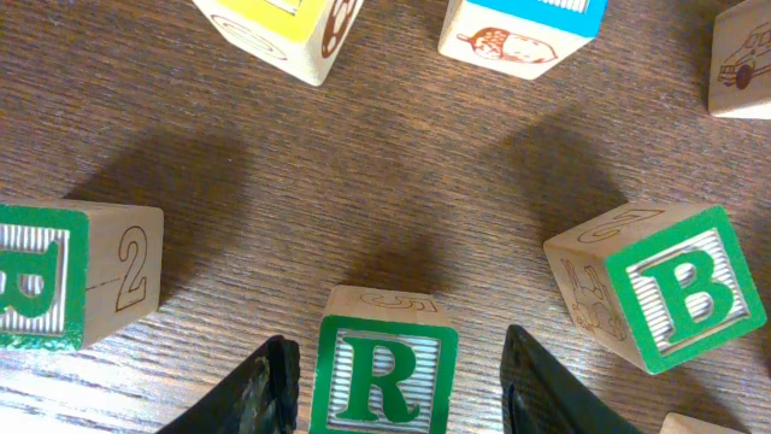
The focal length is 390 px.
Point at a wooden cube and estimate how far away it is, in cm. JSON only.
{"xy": [389, 336], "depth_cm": 8.3}
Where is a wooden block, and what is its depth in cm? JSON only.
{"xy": [81, 247], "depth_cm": 8.0}
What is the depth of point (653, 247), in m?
0.09
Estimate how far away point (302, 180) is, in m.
0.11
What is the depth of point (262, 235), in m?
0.11
